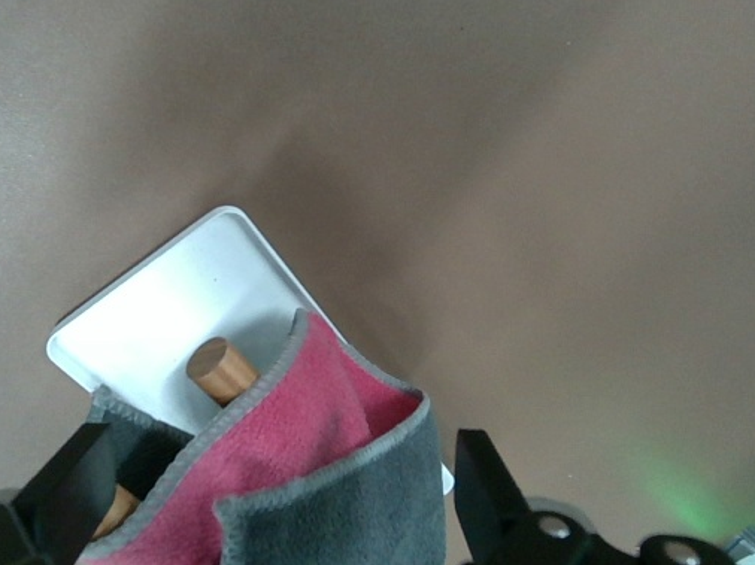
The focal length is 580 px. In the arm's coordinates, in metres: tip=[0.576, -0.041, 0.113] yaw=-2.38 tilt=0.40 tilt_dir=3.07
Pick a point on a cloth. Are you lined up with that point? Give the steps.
Cloth: at (288, 476)
Going straight down, the gripper lands at: (285, 459)
Gap right in the picture ≈ 0.000 m
Gap up in the picture ≈ -0.006 m
Picture right, in the arm's axes = (cos(yaw), sin(yaw)) = (cos(-2.38), sin(-2.38)) = (-0.724, -0.690)
Picture up, in the arm's axes = (-sin(yaw), cos(yaw)) = (0.690, -0.724)
Move = gap right × picture right + gap up × picture up = 0.000 × (-0.724, -0.690) + (-0.006) × (0.690, -0.724) = (-0.004, 0.004) m
New position = tip + move = (0.576, -0.041) + (-0.004, 0.004) = (0.572, -0.037) m
Length of the move = √((-0.004)² + 0.004²) = 0.006 m
Lined up (within 0.02 m)? 0.006 < 0.02, so yes
